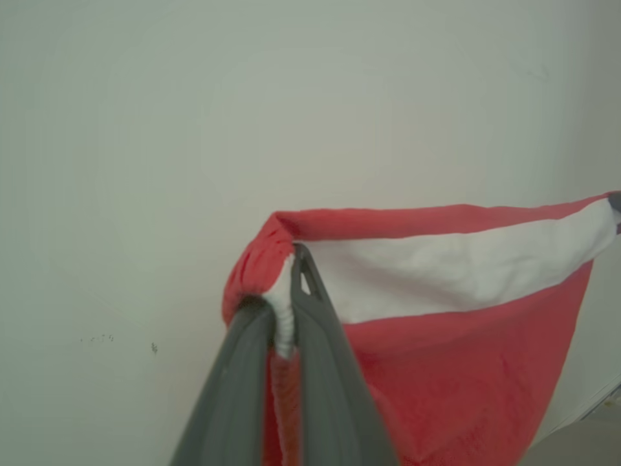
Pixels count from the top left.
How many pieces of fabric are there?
There is one piece of fabric.
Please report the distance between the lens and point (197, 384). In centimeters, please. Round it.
The camera is 26 cm from point (197, 384).
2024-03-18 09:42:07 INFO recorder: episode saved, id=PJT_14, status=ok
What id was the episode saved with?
The episode was saved with the id PJT_14.
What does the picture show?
A gripper holds a piece of red and white fabric in front of a plain pale surface, with the fabric's far end also held up at the right edge.
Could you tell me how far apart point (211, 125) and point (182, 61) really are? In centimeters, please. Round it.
5 cm
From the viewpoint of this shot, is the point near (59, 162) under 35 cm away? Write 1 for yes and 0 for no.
1
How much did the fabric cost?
The photo can't tell me what it cost.
